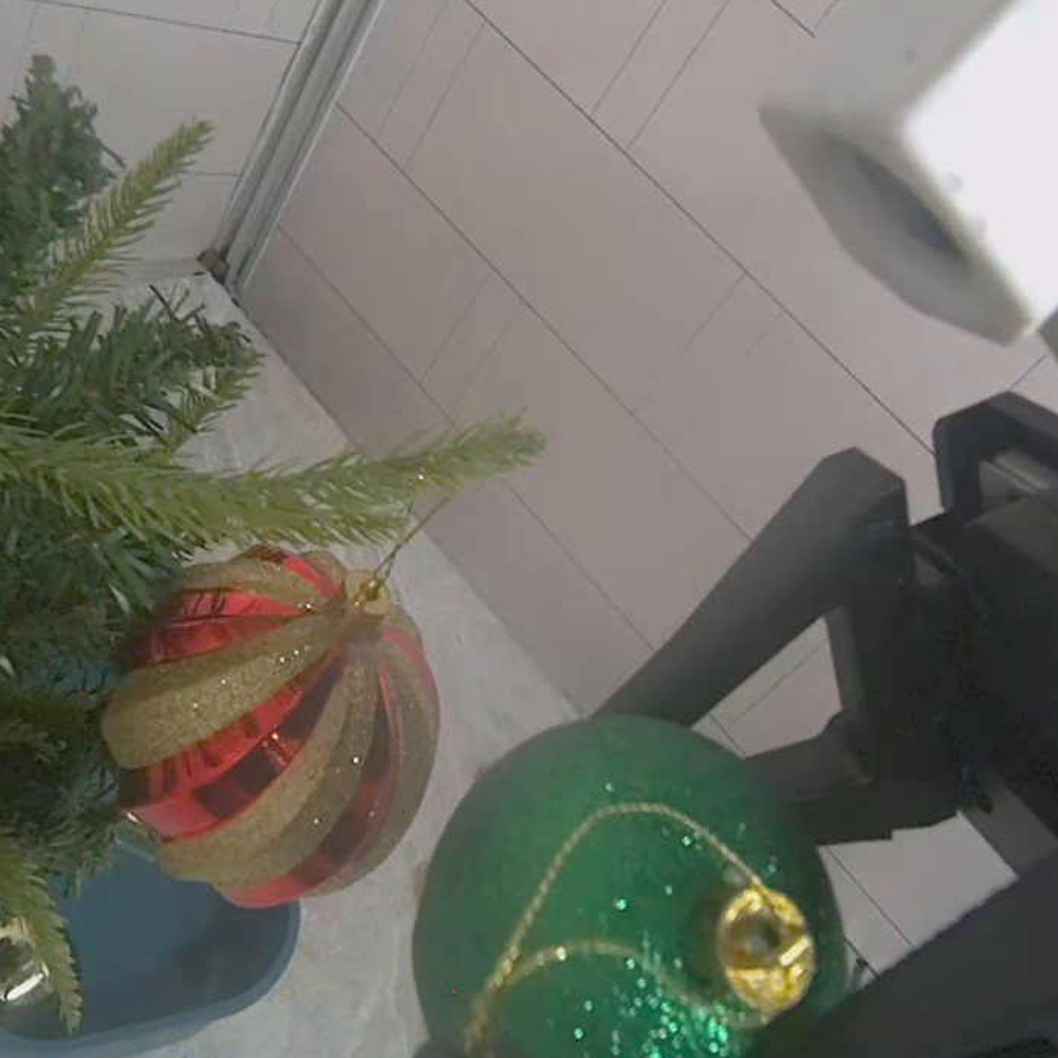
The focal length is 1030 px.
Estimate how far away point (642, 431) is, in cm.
78.3
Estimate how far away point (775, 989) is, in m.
0.118
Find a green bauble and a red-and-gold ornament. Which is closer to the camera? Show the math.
Green bauble: at (620, 835), depth ≈ 12.8 cm
Red-and-gold ornament: at (273, 714), depth ≈ 20.3 cm
Comparison: 12.8 < 20.3
Closer: green bauble
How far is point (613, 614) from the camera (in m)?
0.834
